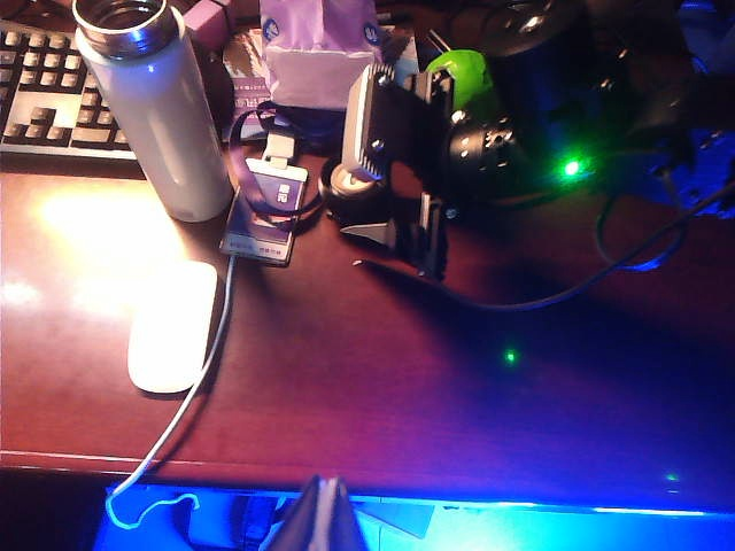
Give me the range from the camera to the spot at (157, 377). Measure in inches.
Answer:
15.9
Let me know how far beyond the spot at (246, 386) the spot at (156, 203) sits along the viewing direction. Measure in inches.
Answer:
2.6
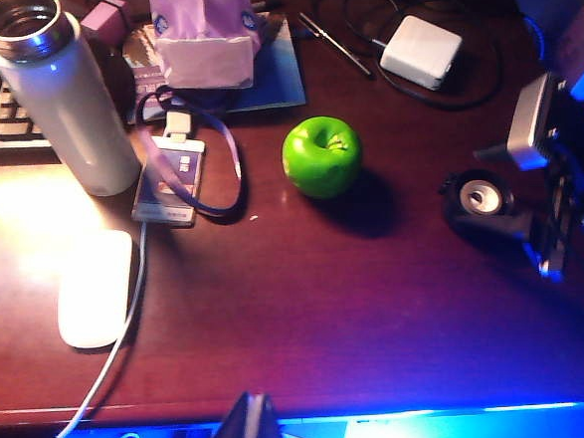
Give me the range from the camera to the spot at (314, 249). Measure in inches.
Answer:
18.0
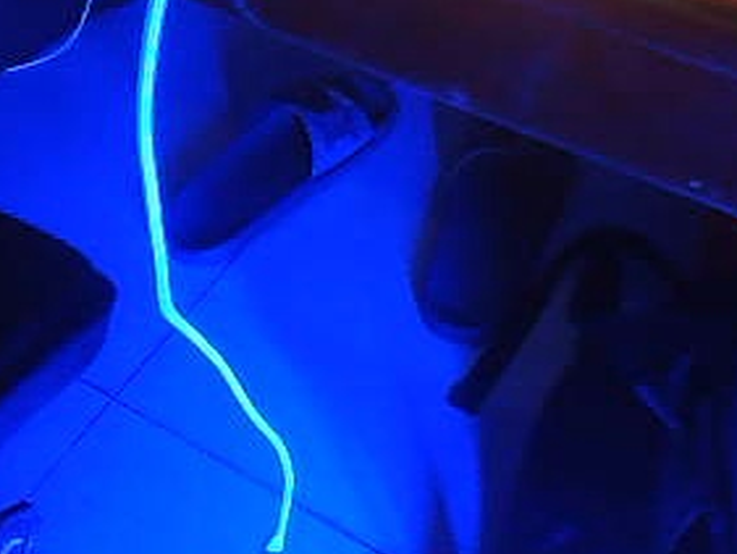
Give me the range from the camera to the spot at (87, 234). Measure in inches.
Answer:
47.1
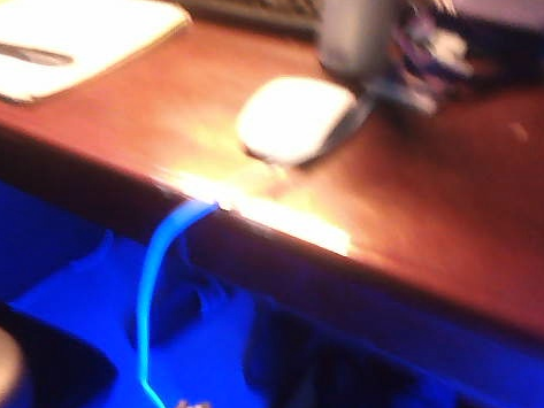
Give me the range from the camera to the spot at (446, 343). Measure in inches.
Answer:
10.9
